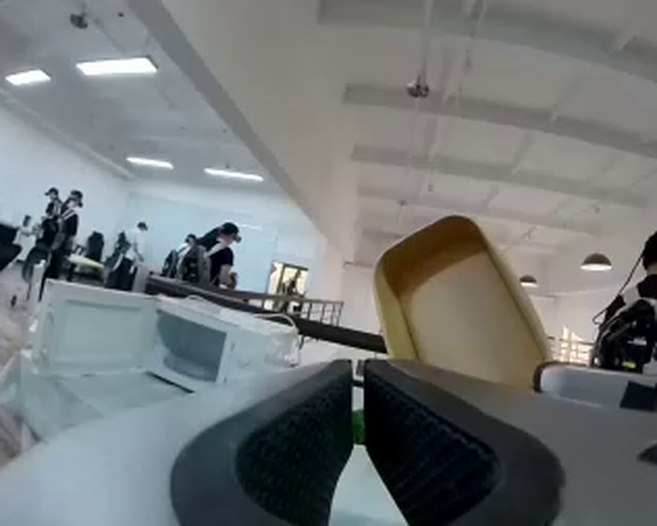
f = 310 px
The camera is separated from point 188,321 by 1084 millimetres.
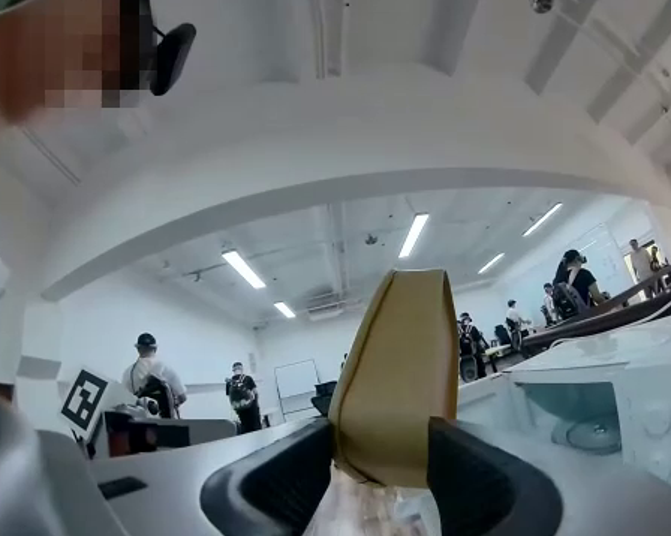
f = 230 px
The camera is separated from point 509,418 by 383 millimetres.
